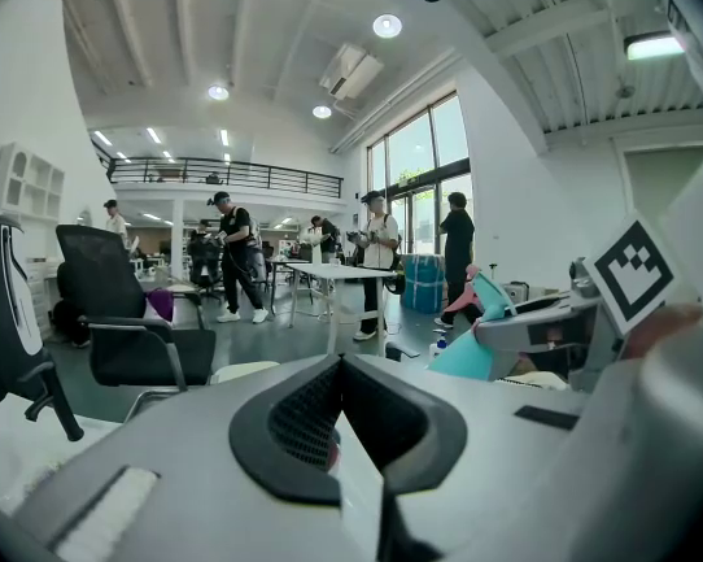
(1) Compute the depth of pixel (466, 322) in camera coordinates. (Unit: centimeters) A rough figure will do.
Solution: 253cm
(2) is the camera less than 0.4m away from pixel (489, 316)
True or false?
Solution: true
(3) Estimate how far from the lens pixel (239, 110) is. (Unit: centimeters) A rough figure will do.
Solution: 381cm
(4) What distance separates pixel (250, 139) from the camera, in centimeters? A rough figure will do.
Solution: 441cm
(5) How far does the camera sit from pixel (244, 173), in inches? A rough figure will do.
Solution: 185in
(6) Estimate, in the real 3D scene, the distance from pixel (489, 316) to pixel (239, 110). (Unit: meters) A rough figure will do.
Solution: 6.90m
